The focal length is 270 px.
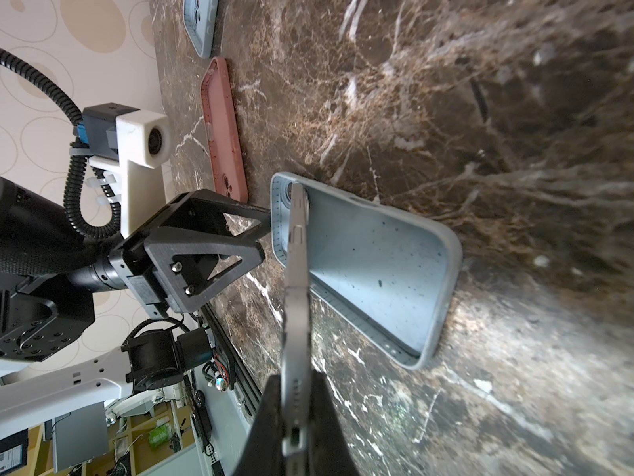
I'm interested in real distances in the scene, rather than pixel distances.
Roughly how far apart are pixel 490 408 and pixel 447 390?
1.8cm

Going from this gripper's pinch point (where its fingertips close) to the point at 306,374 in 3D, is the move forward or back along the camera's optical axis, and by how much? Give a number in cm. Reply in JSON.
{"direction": "back", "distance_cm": 2.3}

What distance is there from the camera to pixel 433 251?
0.13 metres

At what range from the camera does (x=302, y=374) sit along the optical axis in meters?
0.07

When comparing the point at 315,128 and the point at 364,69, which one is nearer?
the point at 364,69

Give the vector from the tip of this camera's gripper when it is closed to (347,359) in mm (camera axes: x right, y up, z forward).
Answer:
(30, -33, 103)

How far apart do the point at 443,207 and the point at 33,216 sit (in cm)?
27.1

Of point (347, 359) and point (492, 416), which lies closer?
point (492, 416)

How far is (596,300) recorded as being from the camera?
9.1 cm

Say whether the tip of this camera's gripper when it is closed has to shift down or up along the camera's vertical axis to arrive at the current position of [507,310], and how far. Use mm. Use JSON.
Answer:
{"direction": "up", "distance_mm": 23}

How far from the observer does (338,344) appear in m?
0.20

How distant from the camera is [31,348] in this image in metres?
0.22

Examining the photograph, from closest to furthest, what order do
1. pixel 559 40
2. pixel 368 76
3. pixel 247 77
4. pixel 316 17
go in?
pixel 559 40 → pixel 368 76 → pixel 316 17 → pixel 247 77

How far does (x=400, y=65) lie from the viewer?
0.413ft

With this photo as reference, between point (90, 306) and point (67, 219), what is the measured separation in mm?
87

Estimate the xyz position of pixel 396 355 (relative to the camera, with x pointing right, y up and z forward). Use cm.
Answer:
(4.3, -6.1, 15.3)

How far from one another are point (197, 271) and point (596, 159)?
0.22 m

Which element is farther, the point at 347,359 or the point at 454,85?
the point at 347,359

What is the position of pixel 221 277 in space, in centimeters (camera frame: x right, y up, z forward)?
(-7.5, -2.8, 20.2)

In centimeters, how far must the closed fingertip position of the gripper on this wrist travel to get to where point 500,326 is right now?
8.6

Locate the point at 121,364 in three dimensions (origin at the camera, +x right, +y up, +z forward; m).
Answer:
(-0.310, -0.188, 0.398)

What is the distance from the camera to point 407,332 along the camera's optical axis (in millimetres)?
148

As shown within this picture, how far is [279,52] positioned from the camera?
196 millimetres

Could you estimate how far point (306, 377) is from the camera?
0.234ft

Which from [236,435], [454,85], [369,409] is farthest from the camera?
[236,435]

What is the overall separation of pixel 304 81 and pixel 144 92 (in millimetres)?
598

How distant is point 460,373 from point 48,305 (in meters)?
0.31
